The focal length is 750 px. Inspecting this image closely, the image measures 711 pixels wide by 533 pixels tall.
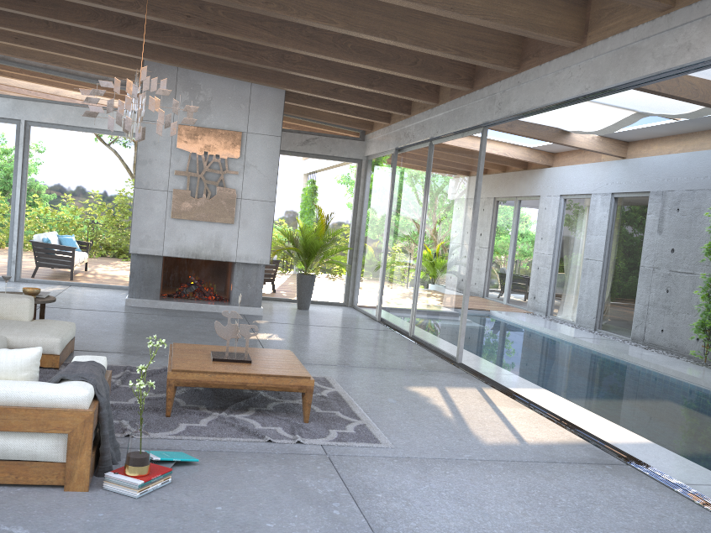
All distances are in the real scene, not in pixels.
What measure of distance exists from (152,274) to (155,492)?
24.3 ft

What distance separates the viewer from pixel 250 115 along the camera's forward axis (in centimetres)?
1090

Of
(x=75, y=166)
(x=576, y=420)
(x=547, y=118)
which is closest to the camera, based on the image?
(x=576, y=420)

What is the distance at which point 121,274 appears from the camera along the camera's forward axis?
500 inches

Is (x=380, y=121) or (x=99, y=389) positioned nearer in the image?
(x=99, y=389)

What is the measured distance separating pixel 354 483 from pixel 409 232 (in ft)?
22.7

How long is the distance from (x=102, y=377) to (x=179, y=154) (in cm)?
698

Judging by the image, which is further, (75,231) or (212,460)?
(75,231)

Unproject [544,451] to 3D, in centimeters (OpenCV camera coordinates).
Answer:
(135, 132, 536)

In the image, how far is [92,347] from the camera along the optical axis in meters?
7.38

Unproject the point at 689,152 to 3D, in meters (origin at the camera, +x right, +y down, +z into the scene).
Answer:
(5.03, -1.72, 11.47)

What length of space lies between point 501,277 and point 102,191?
940cm

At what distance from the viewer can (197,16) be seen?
307 inches

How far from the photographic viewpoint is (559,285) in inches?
591

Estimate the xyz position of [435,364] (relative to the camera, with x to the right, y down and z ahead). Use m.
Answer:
(0.91, 1.11, 8.46)

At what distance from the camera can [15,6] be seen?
8.44 meters

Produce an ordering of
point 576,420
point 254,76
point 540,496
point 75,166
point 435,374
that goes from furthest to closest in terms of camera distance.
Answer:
point 75,166 → point 254,76 → point 435,374 → point 576,420 → point 540,496

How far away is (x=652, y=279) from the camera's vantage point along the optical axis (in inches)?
474

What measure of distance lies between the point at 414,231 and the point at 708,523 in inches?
270

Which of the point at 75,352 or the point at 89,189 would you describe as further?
the point at 89,189

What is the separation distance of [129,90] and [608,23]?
368cm

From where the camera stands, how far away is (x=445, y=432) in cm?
558

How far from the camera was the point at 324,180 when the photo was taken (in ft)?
44.0
